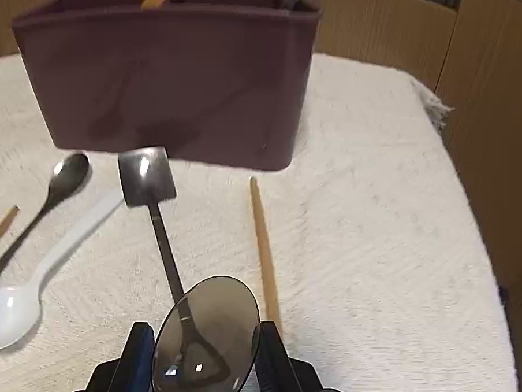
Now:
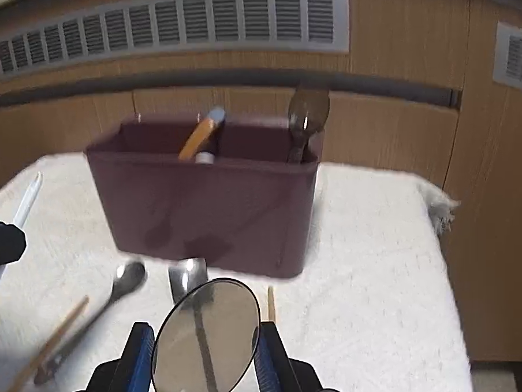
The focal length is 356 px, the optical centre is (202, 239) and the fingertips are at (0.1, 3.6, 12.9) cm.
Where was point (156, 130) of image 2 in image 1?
out of view
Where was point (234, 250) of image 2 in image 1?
[203, 137]
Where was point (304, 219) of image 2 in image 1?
[298, 92]
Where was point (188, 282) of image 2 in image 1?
[144, 177]
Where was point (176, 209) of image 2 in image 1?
[129, 90]
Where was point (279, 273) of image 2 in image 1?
[263, 164]
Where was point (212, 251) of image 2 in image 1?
[174, 139]
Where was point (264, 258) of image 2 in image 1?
[243, 145]
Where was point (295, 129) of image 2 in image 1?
out of view
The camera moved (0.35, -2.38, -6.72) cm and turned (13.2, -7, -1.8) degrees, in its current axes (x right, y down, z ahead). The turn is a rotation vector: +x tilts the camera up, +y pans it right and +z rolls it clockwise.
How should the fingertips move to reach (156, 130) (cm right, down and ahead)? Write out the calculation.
Match in image 1: out of view, so can't triangulate
Depth ≈ 32.2 cm
Right of the camera ≈ -4.4 cm
Down from the camera ≈ -10.3 cm
From the fingertips = (right, down, depth) - fingertips = (-4.4, -10.3, 32.2) - (0.1, 3.6, 12.9) = (-4.5, -13.9, 19.3) cm
Is that point where the fingertips would close? no
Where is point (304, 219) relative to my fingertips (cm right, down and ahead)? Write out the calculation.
Match in image 1: (298, 92)
Lens distortion: too large to triangulate
Depth ≈ 25.1 cm
Right of the camera ≈ 7.4 cm
Down from the camera ≈ -1.5 cm
From the fingertips = (right, down, depth) - fingertips = (7.4, -1.5, 25.1) - (0.1, 3.6, 12.9) = (7.3, -5.1, 12.2) cm
Is that point where the fingertips would close? no
